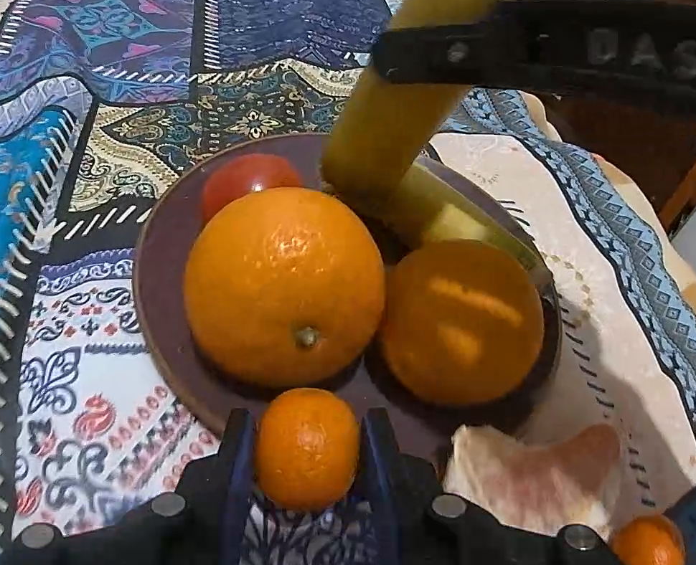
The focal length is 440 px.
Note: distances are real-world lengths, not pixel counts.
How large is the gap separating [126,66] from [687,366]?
478 millimetres

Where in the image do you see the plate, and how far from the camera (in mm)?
(166, 307), 159 mm

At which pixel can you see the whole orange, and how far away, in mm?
(285, 285), 124 mm

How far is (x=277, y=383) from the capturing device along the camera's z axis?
141 mm

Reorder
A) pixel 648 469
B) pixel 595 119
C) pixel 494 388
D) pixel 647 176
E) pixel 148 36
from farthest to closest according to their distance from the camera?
pixel 595 119 > pixel 647 176 > pixel 148 36 > pixel 648 469 > pixel 494 388

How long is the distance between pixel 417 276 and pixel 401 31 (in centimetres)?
8.3

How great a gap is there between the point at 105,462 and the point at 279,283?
3.45 inches

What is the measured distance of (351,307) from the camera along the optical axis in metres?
0.134

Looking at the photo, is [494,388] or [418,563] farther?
[494,388]

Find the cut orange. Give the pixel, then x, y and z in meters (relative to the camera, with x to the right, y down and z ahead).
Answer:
(461, 321), at (0.038, 0.013, 0.145)

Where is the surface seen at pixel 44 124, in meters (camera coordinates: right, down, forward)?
(-0.177, -0.098, 0.205)

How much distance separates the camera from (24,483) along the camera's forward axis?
0.111 meters

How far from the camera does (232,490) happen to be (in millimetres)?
84

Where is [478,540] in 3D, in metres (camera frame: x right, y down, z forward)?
(0.023, 0.043, 0.064)

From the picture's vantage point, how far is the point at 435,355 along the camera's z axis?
145 millimetres

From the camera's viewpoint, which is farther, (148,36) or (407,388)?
(148,36)

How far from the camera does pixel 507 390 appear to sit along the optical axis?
6.04 inches

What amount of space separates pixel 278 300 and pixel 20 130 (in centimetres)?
23.8

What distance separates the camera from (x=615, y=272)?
0.260 m

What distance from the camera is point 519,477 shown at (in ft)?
0.436
